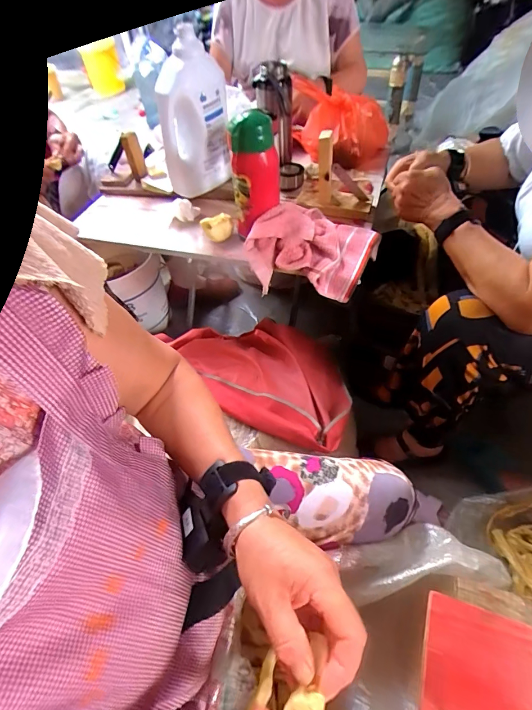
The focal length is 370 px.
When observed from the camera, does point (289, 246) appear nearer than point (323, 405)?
Yes

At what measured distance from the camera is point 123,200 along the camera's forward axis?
85.0cm

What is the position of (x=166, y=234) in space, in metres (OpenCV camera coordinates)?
(-0.210, -0.254, 0.791)

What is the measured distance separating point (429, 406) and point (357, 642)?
1.786ft

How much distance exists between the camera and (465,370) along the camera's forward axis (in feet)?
2.027

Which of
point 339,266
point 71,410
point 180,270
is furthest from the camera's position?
point 180,270

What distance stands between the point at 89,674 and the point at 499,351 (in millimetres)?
638

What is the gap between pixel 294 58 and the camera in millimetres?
1086

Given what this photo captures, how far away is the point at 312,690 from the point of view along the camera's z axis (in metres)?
0.245

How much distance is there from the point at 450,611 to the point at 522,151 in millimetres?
856

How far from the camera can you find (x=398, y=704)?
1.411 feet

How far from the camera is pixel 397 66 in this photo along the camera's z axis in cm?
166.9

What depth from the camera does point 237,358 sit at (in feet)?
2.746

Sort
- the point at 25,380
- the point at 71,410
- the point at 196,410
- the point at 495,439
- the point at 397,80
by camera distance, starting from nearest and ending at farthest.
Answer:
the point at 25,380 → the point at 71,410 → the point at 196,410 → the point at 495,439 → the point at 397,80

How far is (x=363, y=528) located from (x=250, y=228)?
485mm

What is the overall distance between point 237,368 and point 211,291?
0.548 meters

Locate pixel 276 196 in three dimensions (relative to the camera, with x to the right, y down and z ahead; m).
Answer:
(0.018, -0.274, 0.645)

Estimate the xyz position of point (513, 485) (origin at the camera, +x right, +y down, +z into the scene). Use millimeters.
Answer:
(533, 281, 805)

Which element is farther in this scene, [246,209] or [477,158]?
[477,158]

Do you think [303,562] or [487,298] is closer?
[303,562]

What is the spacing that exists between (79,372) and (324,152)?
0.634m

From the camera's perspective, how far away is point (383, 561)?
1.421 feet

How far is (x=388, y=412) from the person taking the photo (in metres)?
0.995
